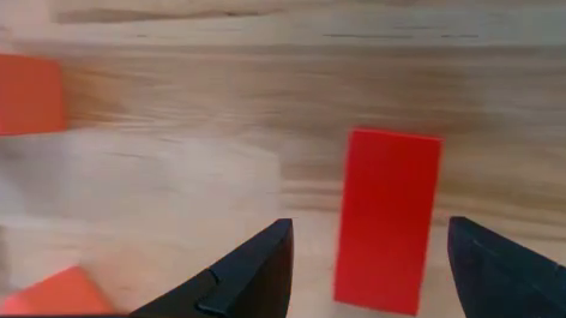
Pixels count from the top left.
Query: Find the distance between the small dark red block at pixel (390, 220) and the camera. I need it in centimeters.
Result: Around 12.5 cm
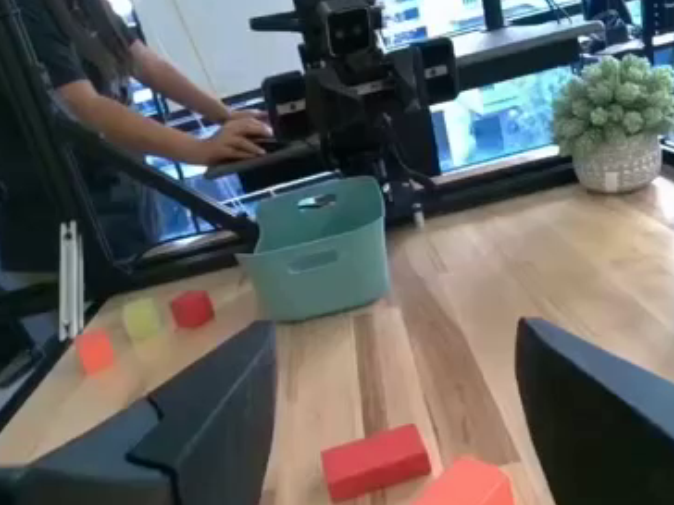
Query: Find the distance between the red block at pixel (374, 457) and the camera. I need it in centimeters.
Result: Around 34.4 cm
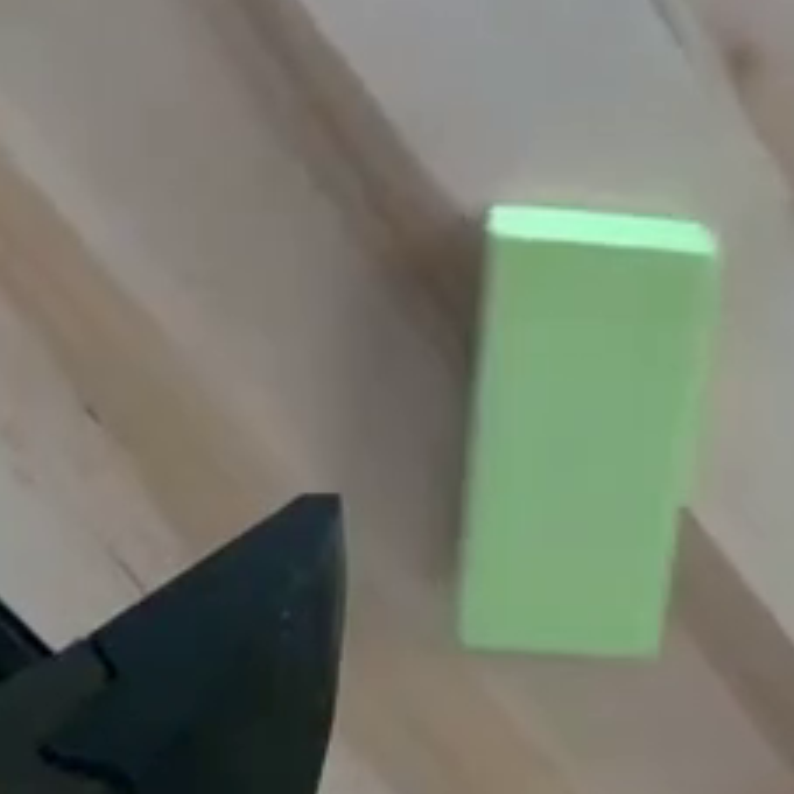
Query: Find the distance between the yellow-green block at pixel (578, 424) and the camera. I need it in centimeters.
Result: Around 15.2 cm
